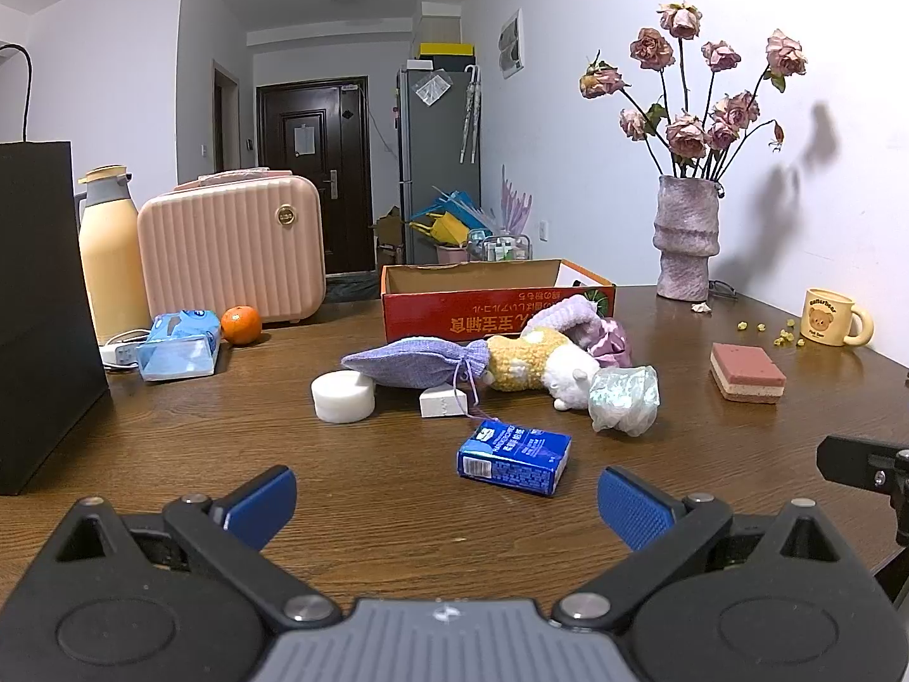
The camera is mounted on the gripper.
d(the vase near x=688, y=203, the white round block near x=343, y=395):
27.7 in
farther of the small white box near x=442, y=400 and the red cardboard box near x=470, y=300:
the red cardboard box
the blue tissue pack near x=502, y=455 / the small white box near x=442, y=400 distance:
4.6 in
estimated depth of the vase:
29.9 in
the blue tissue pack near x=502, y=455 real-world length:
3.0 in
